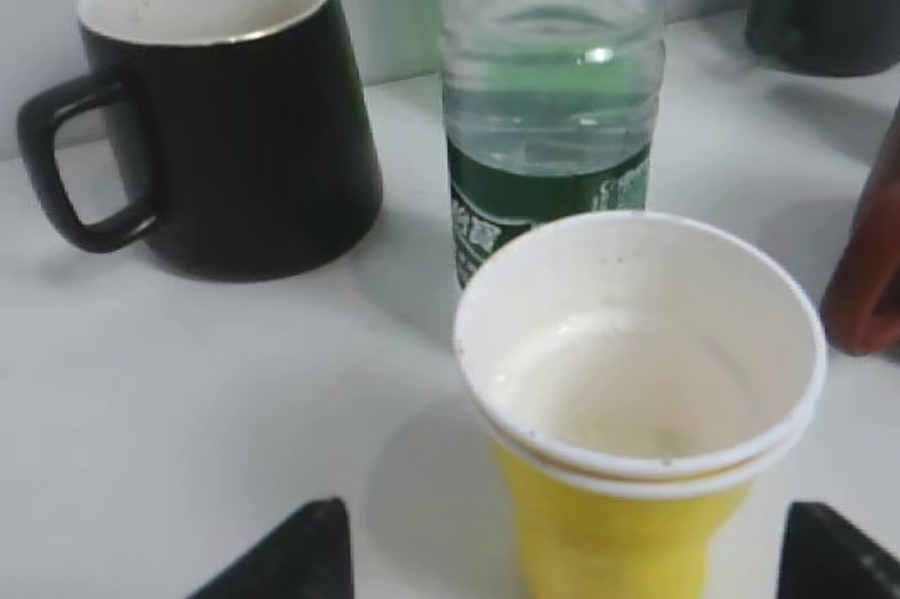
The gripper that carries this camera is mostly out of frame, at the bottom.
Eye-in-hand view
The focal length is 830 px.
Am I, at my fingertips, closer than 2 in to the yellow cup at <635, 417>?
No.
